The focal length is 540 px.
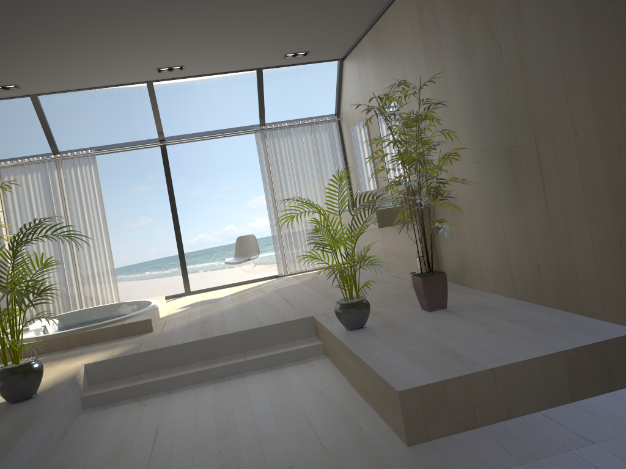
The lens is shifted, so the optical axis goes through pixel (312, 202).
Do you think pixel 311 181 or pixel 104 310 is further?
pixel 311 181

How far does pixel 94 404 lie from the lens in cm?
395

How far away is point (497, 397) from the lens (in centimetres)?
262

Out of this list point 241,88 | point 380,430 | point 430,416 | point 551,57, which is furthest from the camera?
point 241,88

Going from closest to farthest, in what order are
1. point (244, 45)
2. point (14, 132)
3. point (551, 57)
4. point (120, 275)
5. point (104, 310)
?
point (551, 57), point (244, 45), point (104, 310), point (14, 132), point (120, 275)

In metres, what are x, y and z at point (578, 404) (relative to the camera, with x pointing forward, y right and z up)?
(2.67, 1.31, -1.00)

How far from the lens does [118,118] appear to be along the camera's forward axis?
663 inches

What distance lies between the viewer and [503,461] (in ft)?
7.40

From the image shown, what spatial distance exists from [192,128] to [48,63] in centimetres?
1219

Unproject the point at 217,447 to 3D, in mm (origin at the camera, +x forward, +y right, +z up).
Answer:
(2887, -510, -1310)

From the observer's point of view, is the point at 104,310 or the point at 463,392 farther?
the point at 104,310

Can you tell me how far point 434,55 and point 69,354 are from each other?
159 inches

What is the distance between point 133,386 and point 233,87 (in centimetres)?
1465

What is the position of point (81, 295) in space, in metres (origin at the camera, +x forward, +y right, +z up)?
(6.90, -2.95, -1.20)

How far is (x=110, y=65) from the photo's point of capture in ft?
18.9

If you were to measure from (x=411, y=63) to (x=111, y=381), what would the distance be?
3761 millimetres

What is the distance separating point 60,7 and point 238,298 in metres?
3.49

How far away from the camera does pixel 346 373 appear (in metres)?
3.59

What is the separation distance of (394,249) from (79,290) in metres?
4.04

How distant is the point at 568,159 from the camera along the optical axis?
3.14 meters

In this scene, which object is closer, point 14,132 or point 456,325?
point 456,325

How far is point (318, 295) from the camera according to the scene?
5507 millimetres

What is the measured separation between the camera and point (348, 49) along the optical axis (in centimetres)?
674
